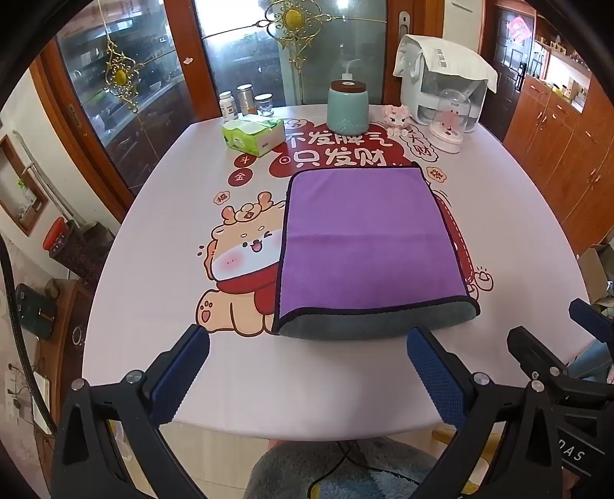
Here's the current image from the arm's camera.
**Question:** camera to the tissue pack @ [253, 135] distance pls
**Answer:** 47.3 centimetres

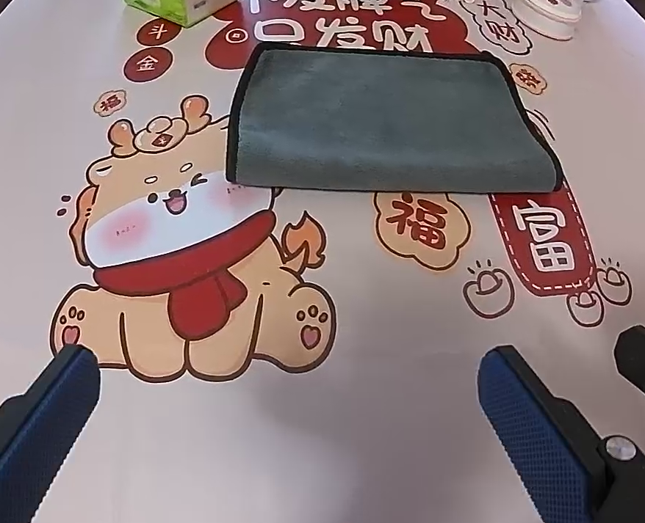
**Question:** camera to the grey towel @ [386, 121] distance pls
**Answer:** 39.6 centimetres

